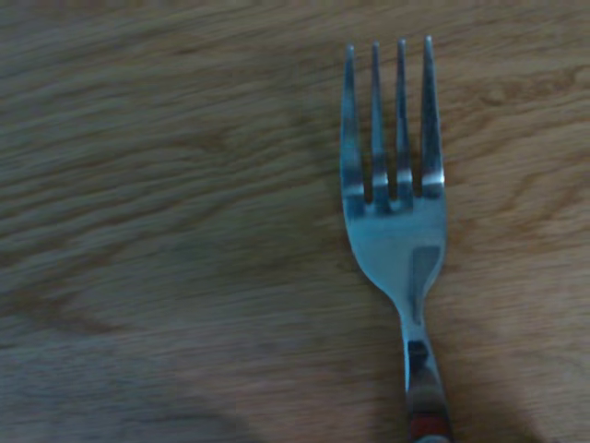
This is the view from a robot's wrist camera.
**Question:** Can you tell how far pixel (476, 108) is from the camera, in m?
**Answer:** About 0.156 m

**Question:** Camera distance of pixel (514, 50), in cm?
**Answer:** About 15.9 cm

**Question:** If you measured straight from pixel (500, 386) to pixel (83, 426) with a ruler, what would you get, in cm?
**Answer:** About 11.1 cm

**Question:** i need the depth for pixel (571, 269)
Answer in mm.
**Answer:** About 150 mm

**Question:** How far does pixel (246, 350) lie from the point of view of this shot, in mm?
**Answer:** About 149 mm

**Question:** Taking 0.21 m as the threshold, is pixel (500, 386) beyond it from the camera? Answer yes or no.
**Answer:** No

